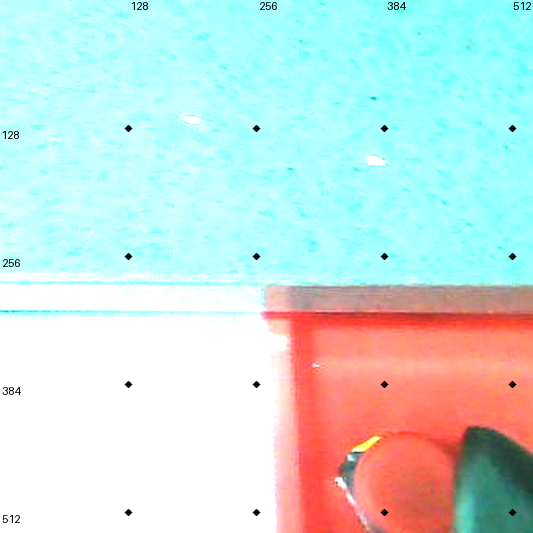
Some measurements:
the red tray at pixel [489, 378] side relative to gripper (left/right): Right.
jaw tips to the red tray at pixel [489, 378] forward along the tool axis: 23 centimetres.
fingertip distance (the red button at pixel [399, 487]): 18 centimetres.
